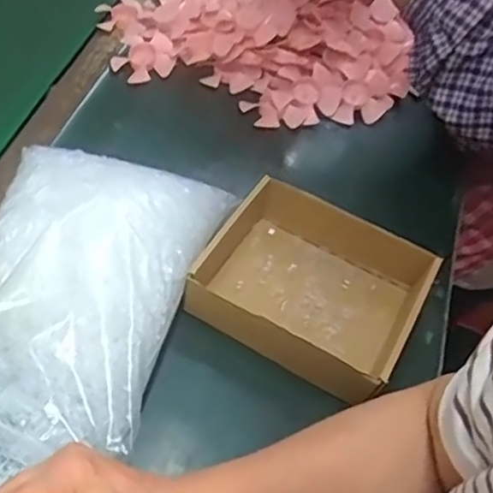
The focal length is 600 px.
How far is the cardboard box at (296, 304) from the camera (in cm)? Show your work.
Opposite edges: (205, 247), (405, 346)
True span ≈ 18.1 cm
Span in pixels = √((405 − 205)² + (346 − 247)²) = 223 px
Depth = focal length × true span ÷ span in pixels = 600 × 18.1 ÷ 223 = 48.7 cm
